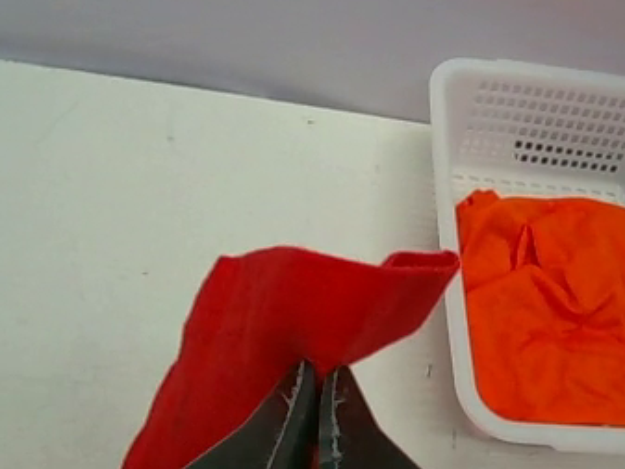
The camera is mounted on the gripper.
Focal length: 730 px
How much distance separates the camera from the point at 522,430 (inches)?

approximately 17.6 inches

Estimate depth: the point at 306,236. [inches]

approximately 25.2 inches

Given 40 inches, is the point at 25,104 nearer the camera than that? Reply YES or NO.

YES

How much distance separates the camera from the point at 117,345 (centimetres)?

approximately 56.1 centimetres

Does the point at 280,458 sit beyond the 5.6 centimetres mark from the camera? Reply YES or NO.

YES

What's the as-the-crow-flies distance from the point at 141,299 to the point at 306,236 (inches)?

approximately 5.9 inches

